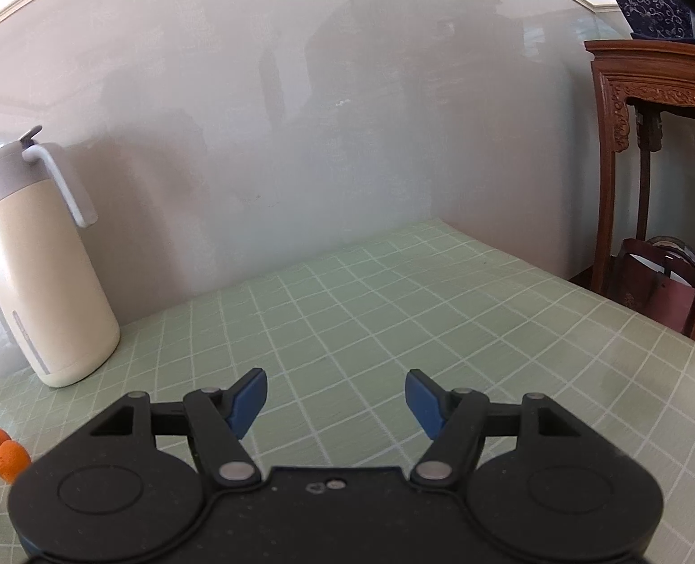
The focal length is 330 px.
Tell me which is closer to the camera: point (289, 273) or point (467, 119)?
point (289, 273)

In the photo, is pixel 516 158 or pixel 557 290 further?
pixel 516 158

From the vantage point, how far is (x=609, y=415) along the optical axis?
138mm

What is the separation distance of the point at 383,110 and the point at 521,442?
0.47 meters

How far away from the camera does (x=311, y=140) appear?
0.41 m

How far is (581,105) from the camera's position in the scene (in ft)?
1.94

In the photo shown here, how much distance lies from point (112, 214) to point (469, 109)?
1.830ft

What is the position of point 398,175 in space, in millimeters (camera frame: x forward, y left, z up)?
(475, -75, 158)

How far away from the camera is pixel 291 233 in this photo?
443mm

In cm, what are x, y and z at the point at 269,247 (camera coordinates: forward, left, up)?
(43.8, 10.4, 4.6)

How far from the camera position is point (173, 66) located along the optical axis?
1.024 ft

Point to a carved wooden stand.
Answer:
(645, 139)

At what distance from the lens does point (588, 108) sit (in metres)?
0.60

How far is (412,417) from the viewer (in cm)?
18.3

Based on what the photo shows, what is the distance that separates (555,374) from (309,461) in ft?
0.53

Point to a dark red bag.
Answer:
[659,287]

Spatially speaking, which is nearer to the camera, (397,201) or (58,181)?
(58,181)

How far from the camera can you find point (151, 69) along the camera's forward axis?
301 millimetres

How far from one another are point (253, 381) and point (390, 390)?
0.12m
